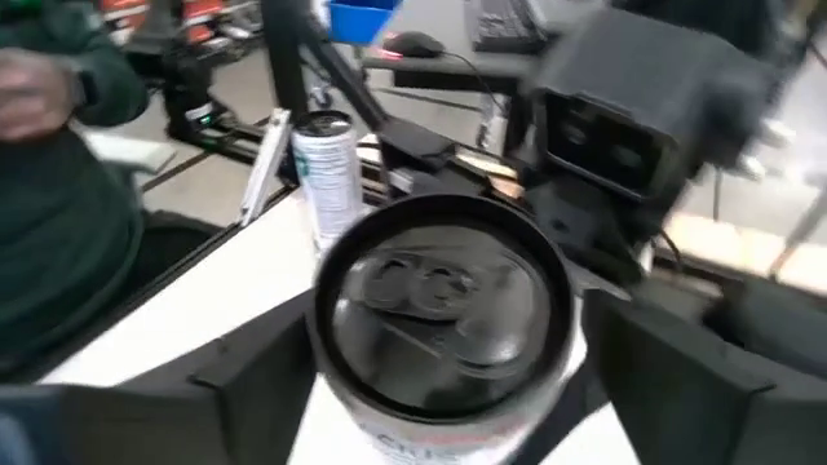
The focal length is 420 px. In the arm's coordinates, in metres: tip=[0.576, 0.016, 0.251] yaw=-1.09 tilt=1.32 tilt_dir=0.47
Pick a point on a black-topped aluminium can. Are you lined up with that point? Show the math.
Black-topped aluminium can: at (441, 320)
Spot straight below the gripper: (458, 303)
Error right in the picture ≈ -0.006 m
Error up in the picture ≈ -0.013 m
Picture right, in the arm's axes = (cos(yaw), sin(yaw)) = (cos(-1.09), sin(-1.09)) = (0.462, -0.887)
Picture up, in the arm's axes = (-sin(yaw), cos(yaw)) = (0.887, 0.462)
Move = error right * picture right + error up * picture up = -0.006 * (0.462, -0.887) + (-0.013) * (0.887, 0.462) = (-0.014, -0.001) m
New position = tip + move = (0.576, 0.016) + (-0.014, -0.001) = (0.562, 0.015) m
Distance to move = sqrt((-0.014)^2 + (-0.001)^2) = 0.014 m
Lined up (within 0.02 m)? 0.014 < 0.02, so yes
